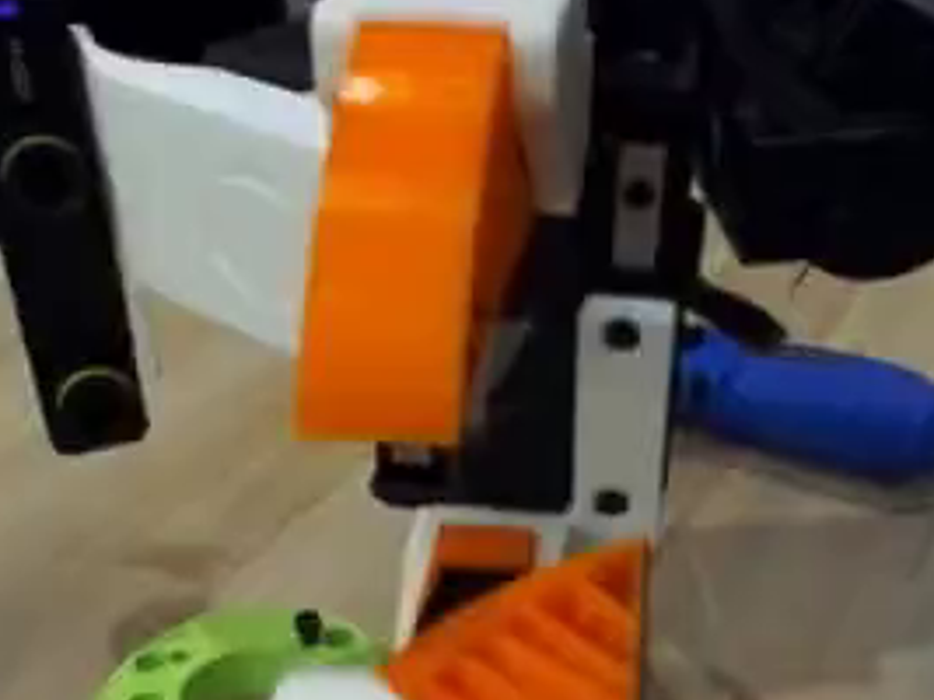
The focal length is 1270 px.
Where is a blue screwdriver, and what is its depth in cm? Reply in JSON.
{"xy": [834, 411], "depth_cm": 50.6}
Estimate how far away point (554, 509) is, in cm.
26.4
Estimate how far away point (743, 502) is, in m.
0.511
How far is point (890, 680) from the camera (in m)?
0.424
